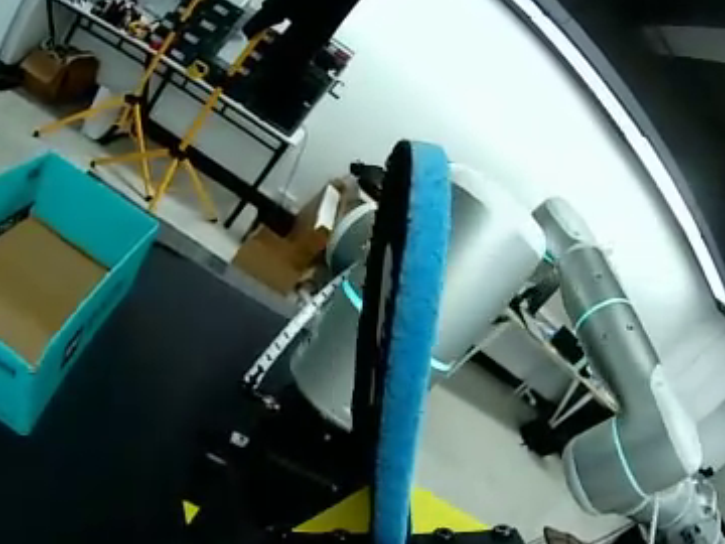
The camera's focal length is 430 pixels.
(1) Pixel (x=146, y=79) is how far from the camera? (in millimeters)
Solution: 2216 mm
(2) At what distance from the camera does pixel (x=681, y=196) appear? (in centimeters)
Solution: 269.9 cm
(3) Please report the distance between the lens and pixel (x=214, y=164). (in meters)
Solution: 3.177 m
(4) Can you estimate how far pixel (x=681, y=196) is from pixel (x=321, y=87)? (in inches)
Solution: 112.4 in
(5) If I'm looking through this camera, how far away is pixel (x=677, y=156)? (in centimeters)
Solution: 258.6 cm
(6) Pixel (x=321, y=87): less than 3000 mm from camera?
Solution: Yes
